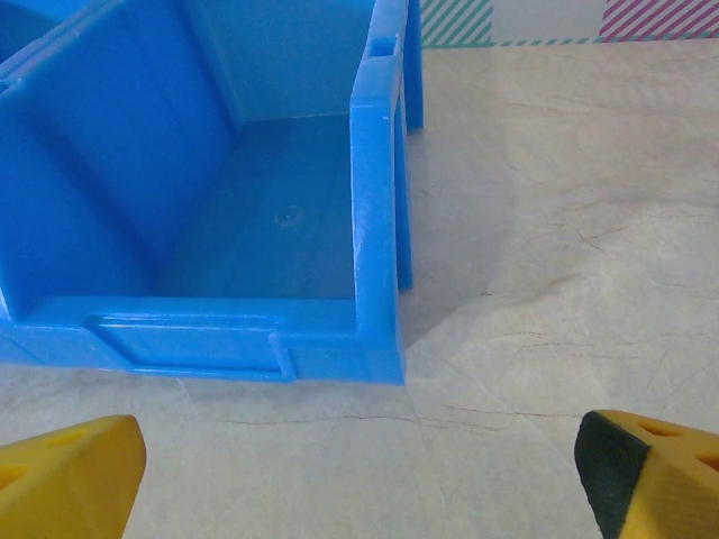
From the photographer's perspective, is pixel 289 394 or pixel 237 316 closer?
pixel 237 316

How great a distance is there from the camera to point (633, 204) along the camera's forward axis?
0.227 metres

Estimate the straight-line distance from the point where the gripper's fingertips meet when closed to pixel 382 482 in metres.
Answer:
0.077

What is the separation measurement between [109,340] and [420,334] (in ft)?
0.410

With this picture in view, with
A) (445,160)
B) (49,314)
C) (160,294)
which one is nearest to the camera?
(49,314)

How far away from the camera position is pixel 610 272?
0.202 meters

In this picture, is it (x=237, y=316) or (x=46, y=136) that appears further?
(x=46, y=136)

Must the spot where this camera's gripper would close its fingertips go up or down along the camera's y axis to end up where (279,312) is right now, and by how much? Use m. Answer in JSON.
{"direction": "up", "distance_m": 0.021}

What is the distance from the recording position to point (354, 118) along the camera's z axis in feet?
0.374

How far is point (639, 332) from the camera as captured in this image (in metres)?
0.180

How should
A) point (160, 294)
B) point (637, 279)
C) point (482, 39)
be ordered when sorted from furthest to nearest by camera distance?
point (482, 39) > point (160, 294) > point (637, 279)

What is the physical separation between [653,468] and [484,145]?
239mm

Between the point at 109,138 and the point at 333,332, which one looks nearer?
the point at 333,332

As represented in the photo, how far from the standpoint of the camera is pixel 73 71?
18.5 cm

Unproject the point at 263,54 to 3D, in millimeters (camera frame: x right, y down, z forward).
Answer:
(-60, -143, 289)

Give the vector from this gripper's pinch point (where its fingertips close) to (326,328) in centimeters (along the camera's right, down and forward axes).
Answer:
(-1.0, -1.7, 4.6)

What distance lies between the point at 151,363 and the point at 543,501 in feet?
0.492

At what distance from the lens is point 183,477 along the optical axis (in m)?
0.170

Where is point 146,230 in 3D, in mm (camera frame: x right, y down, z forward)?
(-106, -21, 225)

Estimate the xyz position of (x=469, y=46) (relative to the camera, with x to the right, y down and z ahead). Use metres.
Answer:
(0.103, -0.202, 0.395)

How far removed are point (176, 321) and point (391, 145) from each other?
0.094 m

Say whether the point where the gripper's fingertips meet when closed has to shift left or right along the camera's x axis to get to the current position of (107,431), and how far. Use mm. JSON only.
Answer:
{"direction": "left", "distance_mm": 47}

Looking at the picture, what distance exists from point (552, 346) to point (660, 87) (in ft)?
0.747

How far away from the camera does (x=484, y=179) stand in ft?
0.848

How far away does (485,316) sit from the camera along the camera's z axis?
196mm

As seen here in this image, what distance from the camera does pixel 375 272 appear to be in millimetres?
129

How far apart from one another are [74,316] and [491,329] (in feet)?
0.540
